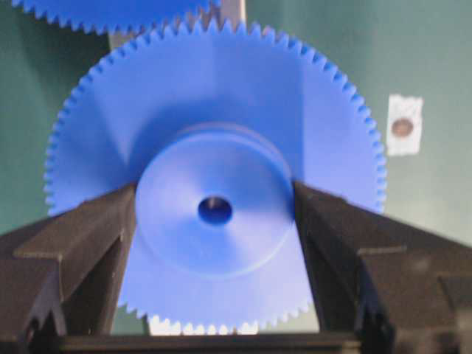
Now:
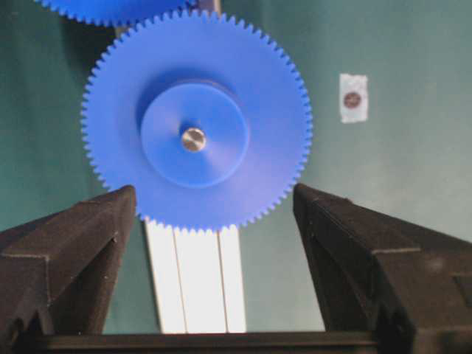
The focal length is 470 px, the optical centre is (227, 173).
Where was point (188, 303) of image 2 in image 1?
out of view
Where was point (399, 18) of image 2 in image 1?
[469, 29]
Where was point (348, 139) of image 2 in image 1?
[394, 175]
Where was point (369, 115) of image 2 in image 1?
[422, 146]
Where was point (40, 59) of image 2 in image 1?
[10, 69]
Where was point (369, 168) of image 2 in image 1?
[417, 208]
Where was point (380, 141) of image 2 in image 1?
[432, 177]
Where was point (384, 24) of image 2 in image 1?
[450, 36]
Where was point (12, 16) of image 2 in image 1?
out of view
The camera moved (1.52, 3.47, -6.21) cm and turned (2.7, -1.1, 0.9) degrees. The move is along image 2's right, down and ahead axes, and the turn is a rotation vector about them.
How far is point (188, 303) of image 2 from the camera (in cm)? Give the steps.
Match in image 1: out of view, so can't triangulate
Estimated depth ≈ 35.4 cm
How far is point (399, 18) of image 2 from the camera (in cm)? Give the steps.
Match in image 1: (469, 29)
Lens distortion: small
With the camera's turn undone = (469, 29) rotated by (-2.7, 1.1, -0.9) degrees = (475, 48)
Parallax in x = 475 - 399 = 76 px
Pixels from centre = 475 - 227 = 248 px
Depth = (focal length × move right - pixels from centre × move ahead) / parallax = (470 × 1.52 - 248 × (-6.21)) / 76 = (714.4 - (-1540.08)) / 76 = 2254.48 / 76 = 29.7 cm
